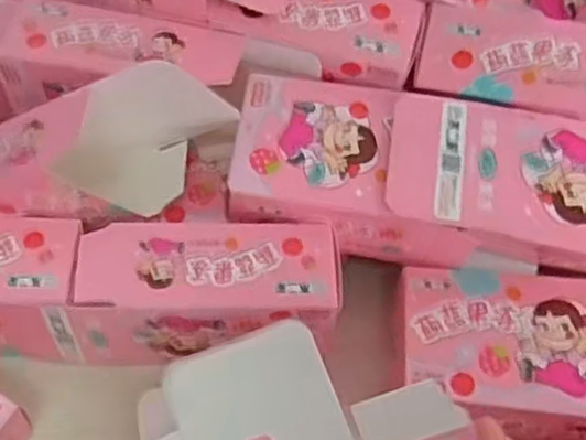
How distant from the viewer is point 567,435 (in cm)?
37.4

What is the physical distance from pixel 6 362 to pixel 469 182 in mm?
259

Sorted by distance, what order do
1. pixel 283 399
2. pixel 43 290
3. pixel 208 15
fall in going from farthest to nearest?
pixel 208 15, pixel 43 290, pixel 283 399

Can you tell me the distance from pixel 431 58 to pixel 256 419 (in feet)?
0.66

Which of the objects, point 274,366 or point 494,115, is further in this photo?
point 494,115

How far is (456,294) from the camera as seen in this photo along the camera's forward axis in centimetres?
38.8

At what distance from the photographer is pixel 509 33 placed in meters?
0.39

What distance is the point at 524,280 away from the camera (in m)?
0.39

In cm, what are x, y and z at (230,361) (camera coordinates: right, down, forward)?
(-2.6, 5.9, 31.6)

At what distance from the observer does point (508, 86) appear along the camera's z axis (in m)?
0.38

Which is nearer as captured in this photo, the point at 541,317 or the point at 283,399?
the point at 283,399

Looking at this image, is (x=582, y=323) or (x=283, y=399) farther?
(x=582, y=323)

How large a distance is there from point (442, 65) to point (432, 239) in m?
0.09

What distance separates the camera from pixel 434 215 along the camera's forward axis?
1.189 ft

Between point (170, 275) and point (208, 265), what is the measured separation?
0.02 m

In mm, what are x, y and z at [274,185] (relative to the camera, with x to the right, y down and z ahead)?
(-9, -17, 366)

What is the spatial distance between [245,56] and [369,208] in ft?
0.34

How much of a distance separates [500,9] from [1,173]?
0.877 feet

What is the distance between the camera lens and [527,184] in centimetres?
37.1

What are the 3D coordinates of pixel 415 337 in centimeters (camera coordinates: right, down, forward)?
(5.9, 5.7, 37.4)

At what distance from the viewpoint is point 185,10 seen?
1.260 feet

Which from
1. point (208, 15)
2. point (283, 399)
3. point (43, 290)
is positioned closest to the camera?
point (283, 399)

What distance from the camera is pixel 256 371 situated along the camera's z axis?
0.31 meters
